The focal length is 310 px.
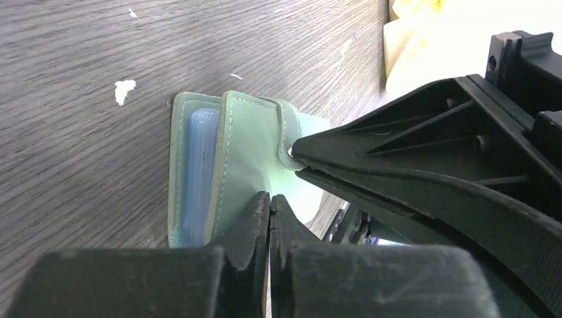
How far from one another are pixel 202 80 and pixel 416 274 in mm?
129

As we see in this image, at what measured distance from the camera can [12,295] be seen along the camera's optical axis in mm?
86

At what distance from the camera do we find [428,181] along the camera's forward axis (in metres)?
0.102

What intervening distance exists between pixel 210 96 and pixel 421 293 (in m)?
0.132

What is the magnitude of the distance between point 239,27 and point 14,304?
153mm

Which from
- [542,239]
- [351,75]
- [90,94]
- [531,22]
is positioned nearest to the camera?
[542,239]

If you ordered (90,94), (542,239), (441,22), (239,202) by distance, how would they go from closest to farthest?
1. (542,239)
2. (90,94)
3. (239,202)
4. (441,22)

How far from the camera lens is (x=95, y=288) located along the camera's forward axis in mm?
30

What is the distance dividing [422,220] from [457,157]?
0.090 feet

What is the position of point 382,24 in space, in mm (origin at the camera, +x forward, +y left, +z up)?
(402, -130, 171)

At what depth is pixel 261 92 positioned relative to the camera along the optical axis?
18.3cm

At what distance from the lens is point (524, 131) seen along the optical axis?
10.0 centimetres

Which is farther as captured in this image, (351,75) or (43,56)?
(351,75)

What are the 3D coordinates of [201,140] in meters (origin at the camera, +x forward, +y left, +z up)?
(0.126, 0.032, 0.007)

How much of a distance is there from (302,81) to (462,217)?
15.6 centimetres

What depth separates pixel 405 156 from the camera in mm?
127

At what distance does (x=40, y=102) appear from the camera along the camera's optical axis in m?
0.087

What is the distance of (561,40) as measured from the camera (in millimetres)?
456

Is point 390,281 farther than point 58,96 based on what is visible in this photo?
No

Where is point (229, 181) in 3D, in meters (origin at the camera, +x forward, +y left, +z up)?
(0.121, 0.020, -0.009)

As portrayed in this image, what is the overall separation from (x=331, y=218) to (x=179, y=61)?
228 millimetres

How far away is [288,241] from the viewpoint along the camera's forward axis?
0.280 ft
